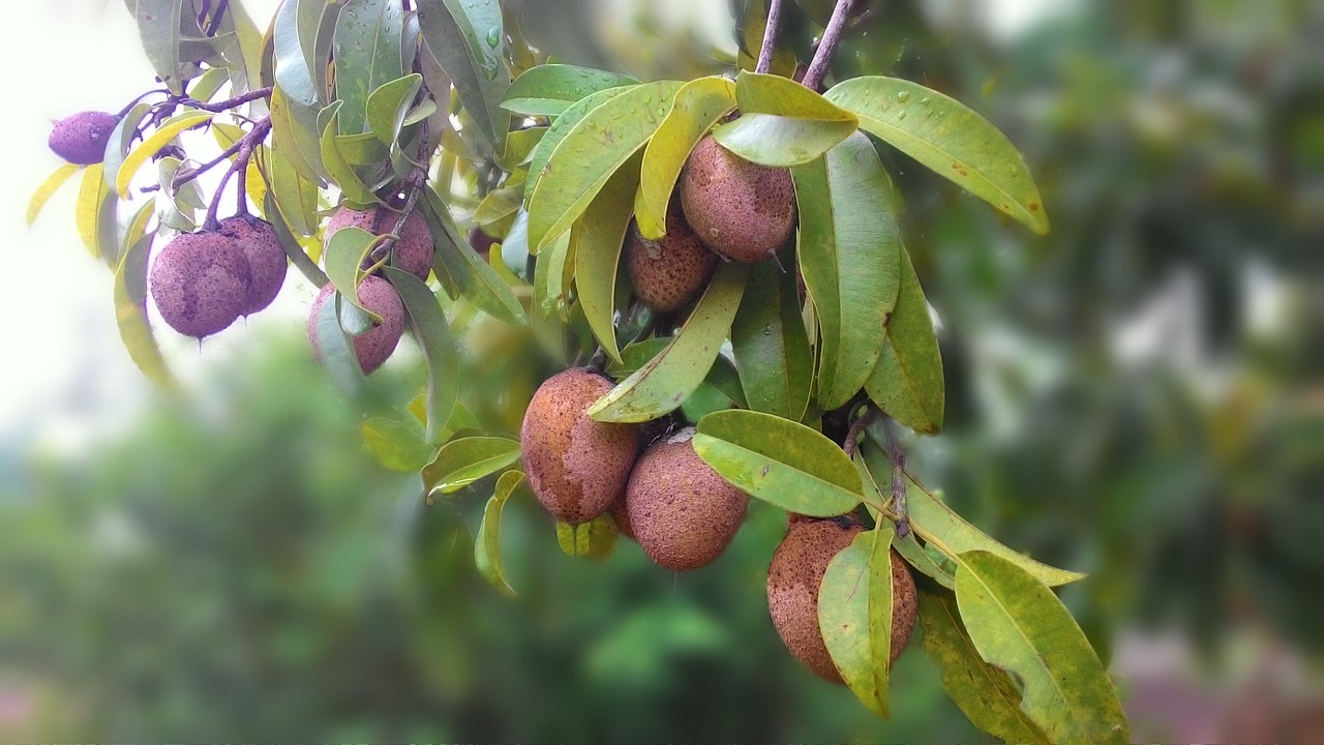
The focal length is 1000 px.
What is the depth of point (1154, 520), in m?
0.336
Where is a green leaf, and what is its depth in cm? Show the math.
Position in the image: (847, 263)
Opposite edges: (845, 404), (847, 141)
Apparent size = sqrt((847 - 845)**2 + (404 - 141)**2) = 263 px
Real size ~ 9.2 cm
Distance = focal length * real size / apparent size = 1000 * 9.2 / 263 = 35.0 cm
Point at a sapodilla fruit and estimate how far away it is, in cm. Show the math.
Position in the image: (804, 593)
Opposite edges: (772, 555), (902, 650)
Apparent size = sqrt((902 - 772)**2 + (650 - 555)**2) = 161 px
Real size ~ 5.9 cm
Distance = focal length * real size / apparent size = 1000 * 5.9 / 161 = 36.6 cm
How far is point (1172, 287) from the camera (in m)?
0.314
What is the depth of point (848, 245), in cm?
35.0
